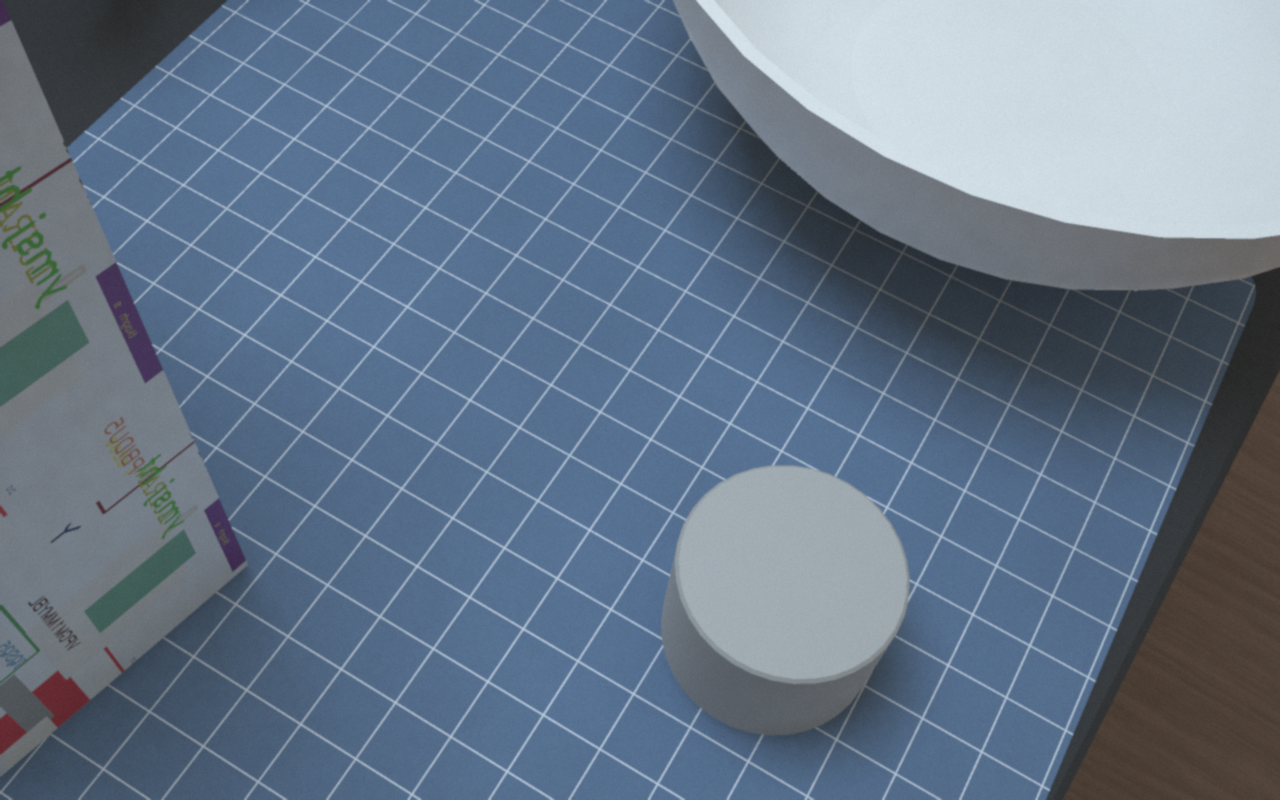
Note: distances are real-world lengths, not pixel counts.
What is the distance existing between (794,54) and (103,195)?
6.50 inches

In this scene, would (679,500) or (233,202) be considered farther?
(233,202)

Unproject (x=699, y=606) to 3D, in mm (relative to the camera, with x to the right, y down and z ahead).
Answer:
(10, 35, 235)

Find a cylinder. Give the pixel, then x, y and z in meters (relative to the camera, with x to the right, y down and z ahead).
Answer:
[782, 598], at (0.025, 0.034, 0.237)

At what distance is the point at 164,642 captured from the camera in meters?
0.257

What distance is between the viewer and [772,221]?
1.042 feet

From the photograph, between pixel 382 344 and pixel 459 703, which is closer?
pixel 459 703

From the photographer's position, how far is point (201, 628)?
0.258 metres

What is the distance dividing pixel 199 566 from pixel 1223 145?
252 millimetres

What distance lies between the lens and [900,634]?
268mm

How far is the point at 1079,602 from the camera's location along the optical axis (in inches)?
10.79

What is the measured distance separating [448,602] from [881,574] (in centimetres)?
8.3

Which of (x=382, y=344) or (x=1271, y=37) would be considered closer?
(x=382, y=344)

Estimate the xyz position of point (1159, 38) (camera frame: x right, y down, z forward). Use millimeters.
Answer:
(132, -92, 349)

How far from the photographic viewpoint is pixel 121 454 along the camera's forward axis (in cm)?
20.8

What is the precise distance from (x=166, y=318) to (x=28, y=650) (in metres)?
0.091

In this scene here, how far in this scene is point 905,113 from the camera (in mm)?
332

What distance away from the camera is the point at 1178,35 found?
349 mm
